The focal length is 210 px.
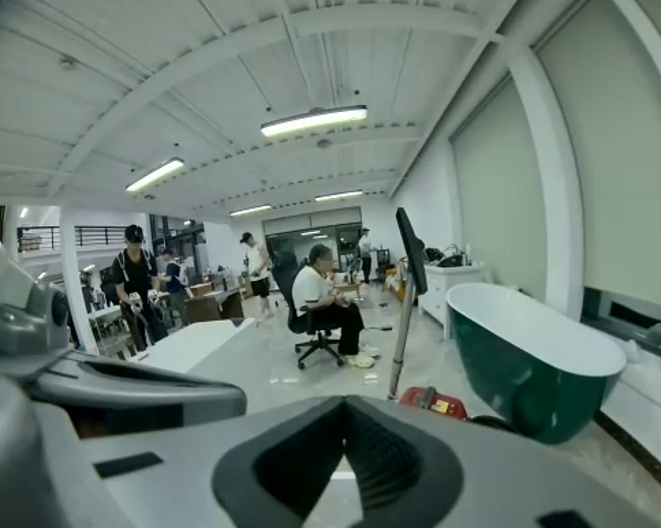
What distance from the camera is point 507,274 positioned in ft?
5.436

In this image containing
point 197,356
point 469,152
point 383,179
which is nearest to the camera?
point 197,356

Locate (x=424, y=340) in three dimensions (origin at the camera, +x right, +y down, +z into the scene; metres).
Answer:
(1.024, 0.825, 2.019)

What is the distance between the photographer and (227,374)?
46.91 inches

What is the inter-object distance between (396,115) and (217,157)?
2.768 metres

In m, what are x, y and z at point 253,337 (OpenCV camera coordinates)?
(-0.675, 0.621, 1.662)

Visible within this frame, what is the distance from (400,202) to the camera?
480.4 cm

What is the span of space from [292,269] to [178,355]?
1169 mm

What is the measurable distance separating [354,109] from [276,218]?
135.94 inches

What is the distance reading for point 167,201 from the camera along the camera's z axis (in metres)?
4.113

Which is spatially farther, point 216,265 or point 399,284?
point 216,265

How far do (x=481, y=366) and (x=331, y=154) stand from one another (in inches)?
152.17

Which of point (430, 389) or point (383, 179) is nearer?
point (430, 389)

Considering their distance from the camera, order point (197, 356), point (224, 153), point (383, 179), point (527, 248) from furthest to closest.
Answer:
point (383, 179) > point (224, 153) > point (527, 248) > point (197, 356)

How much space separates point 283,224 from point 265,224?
1.477 feet

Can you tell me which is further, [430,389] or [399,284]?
[399,284]

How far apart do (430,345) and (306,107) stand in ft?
9.990

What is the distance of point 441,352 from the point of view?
168.4 centimetres

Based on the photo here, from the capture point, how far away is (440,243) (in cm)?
296.5

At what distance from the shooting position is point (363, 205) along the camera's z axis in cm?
488.4

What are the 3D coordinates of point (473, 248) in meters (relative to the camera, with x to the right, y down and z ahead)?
(1.793, -0.234, 2.284)

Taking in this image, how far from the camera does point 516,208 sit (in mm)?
1467

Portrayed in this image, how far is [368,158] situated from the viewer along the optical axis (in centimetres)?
395.9
